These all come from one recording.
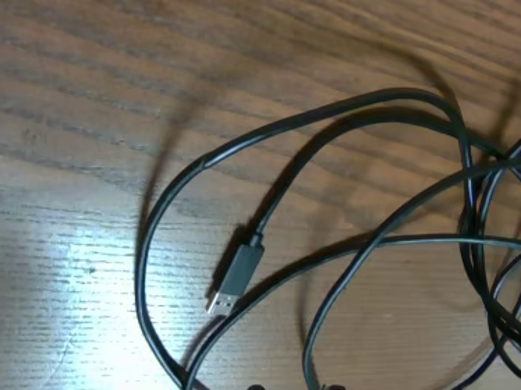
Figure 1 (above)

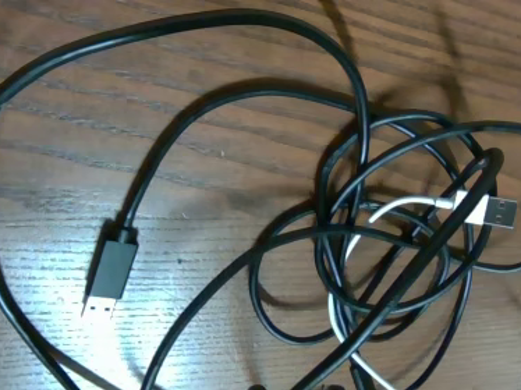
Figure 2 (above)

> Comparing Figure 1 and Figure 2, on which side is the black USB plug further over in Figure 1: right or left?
Right
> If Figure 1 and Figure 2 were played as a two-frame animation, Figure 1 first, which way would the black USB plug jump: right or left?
Left
